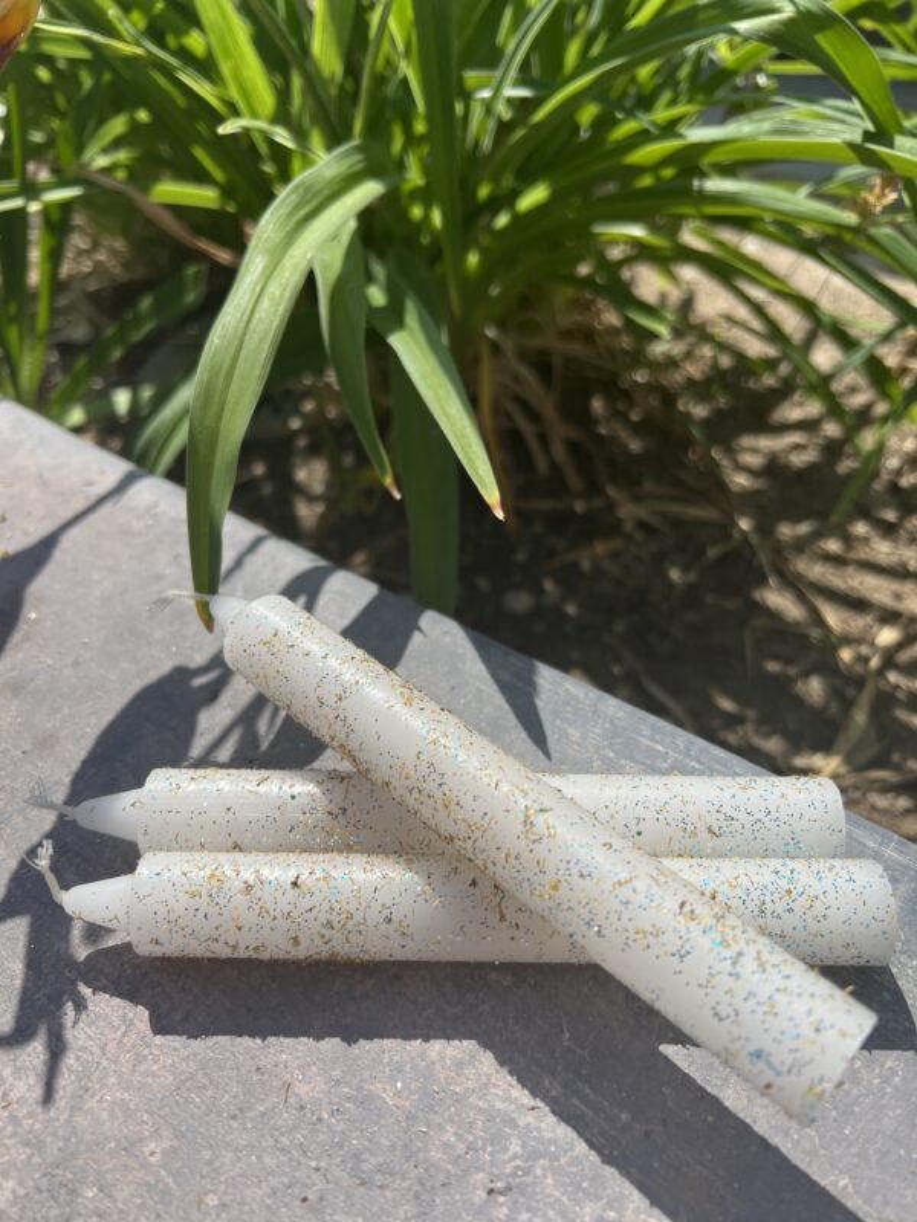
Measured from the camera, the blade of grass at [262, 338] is 0.41 meters away.
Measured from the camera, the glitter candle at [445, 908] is 0.35 meters away.
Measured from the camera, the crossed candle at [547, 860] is 0.33 meters away.
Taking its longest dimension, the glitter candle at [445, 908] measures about 0.16 meters.
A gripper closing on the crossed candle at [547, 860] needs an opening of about 0.02 meters.
